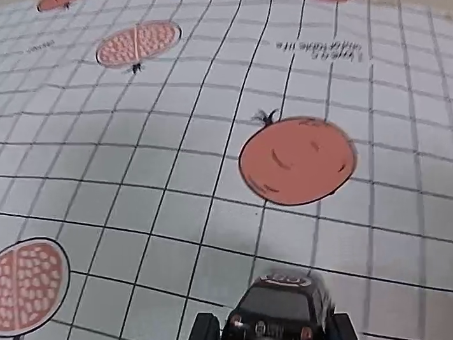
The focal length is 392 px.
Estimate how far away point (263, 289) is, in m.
0.116
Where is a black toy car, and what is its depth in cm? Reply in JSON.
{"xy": [278, 327], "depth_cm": 11.1}
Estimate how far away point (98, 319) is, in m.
0.185
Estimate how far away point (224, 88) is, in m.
0.261
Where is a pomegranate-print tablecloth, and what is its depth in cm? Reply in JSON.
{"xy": [118, 195], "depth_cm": 22.1}
